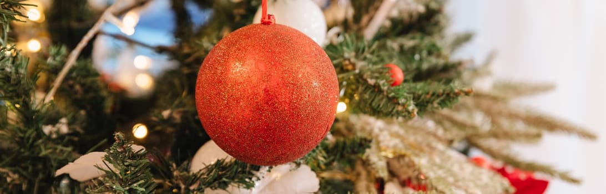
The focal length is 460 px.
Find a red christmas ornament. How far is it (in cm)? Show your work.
Pixel: (267, 93)
Endpoints: (218, 41), (314, 147)
Apparent span = sqrt((314 - 218)^2 + (147 - 41)^2) = 143 px
Physical span: about 7.8 cm
Distance = focal length * physical span / apparent span = 460 * 7.8 / 143 = 25.1 cm
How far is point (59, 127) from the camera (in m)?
0.343
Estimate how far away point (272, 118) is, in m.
0.245
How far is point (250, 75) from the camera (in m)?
0.244
